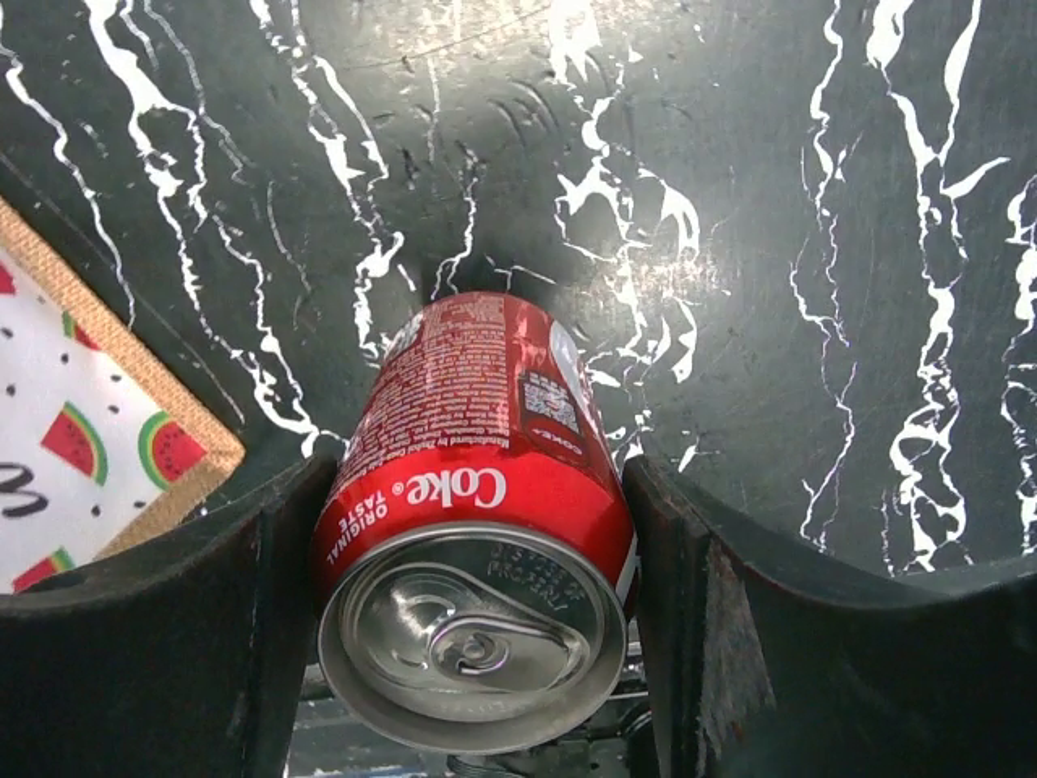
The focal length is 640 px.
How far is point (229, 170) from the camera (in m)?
0.229
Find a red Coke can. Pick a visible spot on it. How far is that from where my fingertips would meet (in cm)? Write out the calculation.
Where the fingertips would meet: pixel (485, 467), depth ~ 14.9 cm
Red Coke can: pixel (473, 559), depth ~ 10.4 cm
Ahead = object depth - fingertip depth = 10.4 - 14.9 = -4.5 cm
Right of the fingertips ~ 0.1 cm
Down from the fingertips ~ 1.0 cm
Straight-line distance = sqrt(ahead**2 + right**2 + down**2) = sqrt((-4.5)**2 + 0.1**2 + 1.0**2) = 4.6 cm
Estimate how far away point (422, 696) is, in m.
0.116
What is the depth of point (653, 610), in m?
0.116
